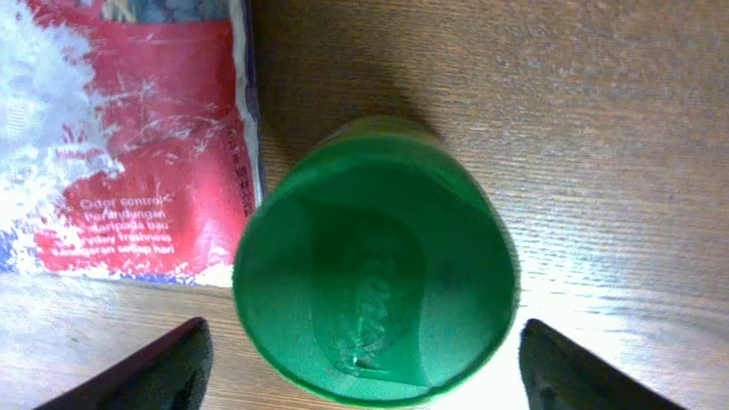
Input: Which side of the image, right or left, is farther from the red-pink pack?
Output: Right
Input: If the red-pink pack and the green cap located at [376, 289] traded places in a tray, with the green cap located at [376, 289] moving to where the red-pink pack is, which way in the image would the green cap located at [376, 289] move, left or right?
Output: Left
